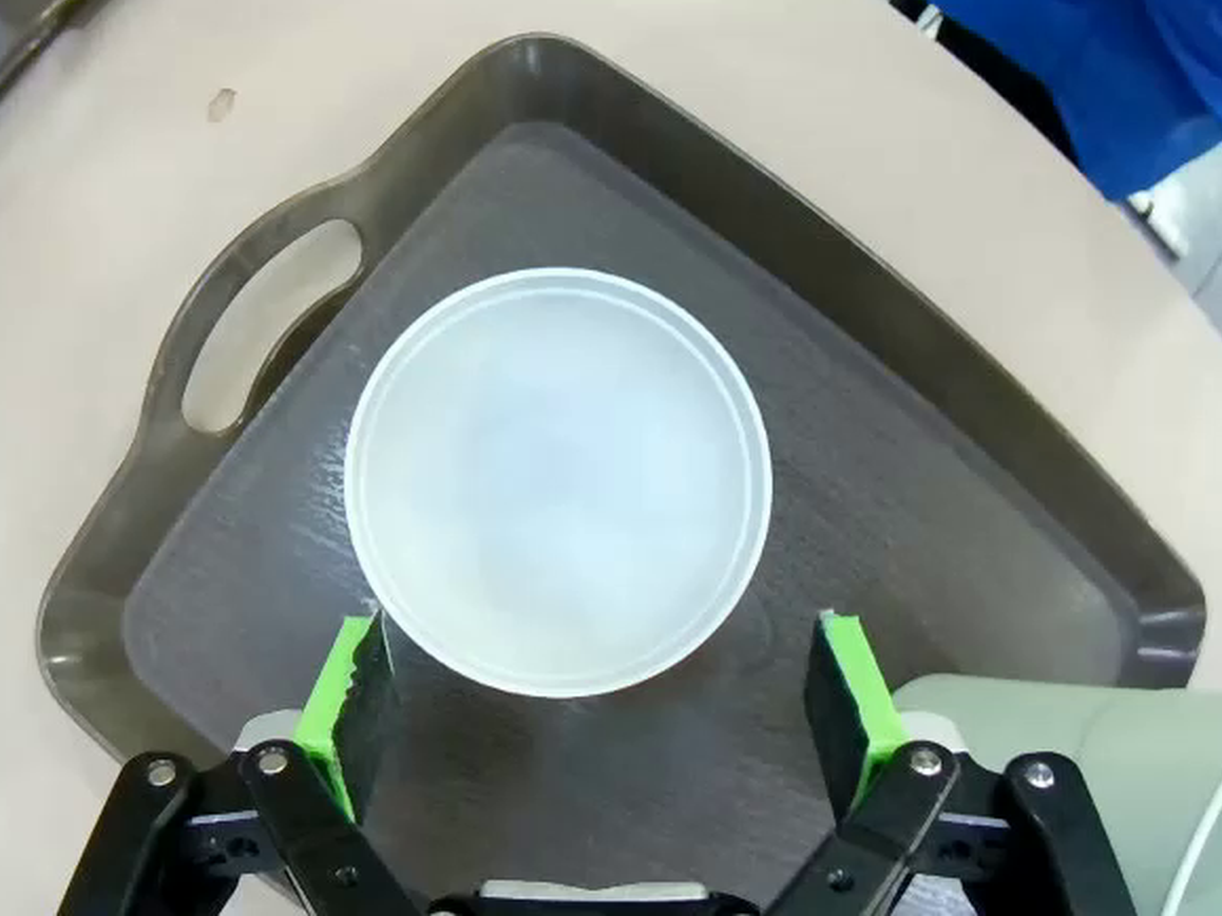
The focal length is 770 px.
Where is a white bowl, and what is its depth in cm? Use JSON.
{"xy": [558, 478], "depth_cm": 24.2}
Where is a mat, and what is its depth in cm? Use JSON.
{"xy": [940, 518], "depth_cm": 27.0}
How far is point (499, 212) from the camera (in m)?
0.265
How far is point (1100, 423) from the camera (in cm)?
29.5
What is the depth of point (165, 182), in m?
0.253
